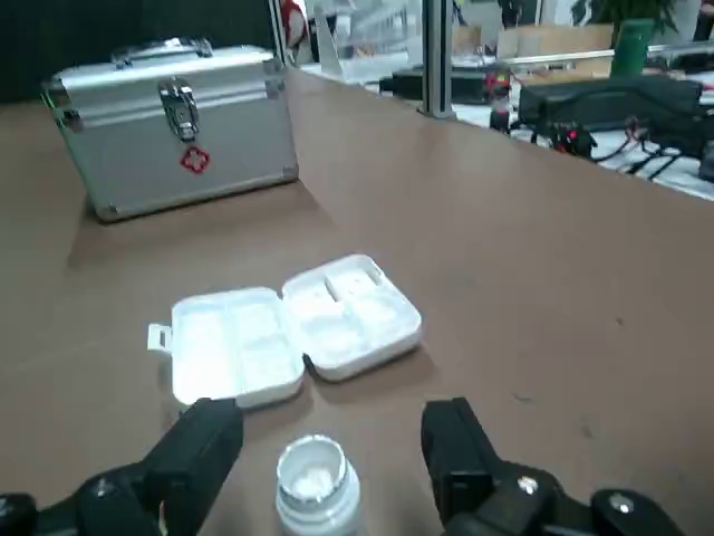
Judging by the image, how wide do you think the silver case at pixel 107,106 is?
162 mm
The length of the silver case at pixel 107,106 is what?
240 mm
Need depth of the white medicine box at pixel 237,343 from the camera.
285 mm
